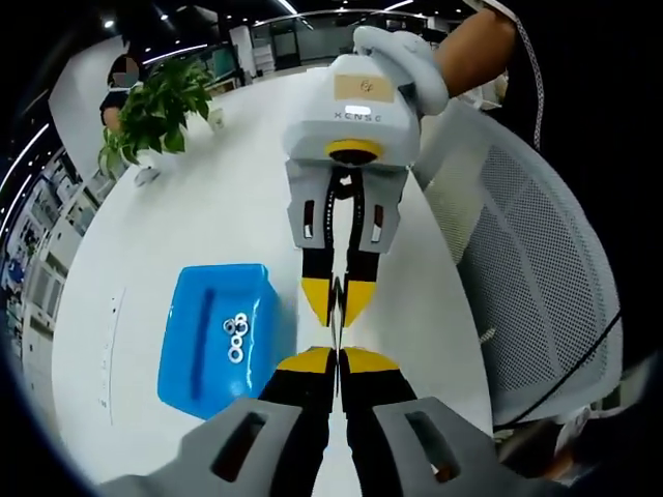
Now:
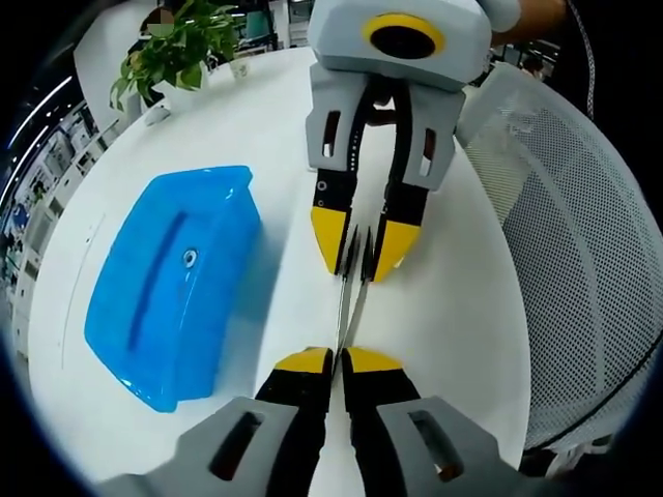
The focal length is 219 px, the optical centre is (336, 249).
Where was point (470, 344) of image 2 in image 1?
[431, 355]
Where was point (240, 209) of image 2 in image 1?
[265, 294]
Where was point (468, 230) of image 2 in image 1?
[426, 273]
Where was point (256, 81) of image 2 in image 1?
[234, 135]
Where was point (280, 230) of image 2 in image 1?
[291, 298]
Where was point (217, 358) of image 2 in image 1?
hidden
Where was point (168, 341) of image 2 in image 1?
[228, 386]
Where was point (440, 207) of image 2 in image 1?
[404, 258]
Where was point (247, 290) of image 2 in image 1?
[278, 343]
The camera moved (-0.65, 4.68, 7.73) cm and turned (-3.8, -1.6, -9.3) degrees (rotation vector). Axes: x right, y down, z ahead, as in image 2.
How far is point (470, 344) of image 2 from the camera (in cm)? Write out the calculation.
In image 1: (431, 355)
Lens distortion: too large to triangulate
Depth ≈ 11.9 cm
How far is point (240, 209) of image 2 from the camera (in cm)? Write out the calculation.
In image 1: (265, 294)
Lens distortion: too large to triangulate
Depth ≈ 13.8 cm
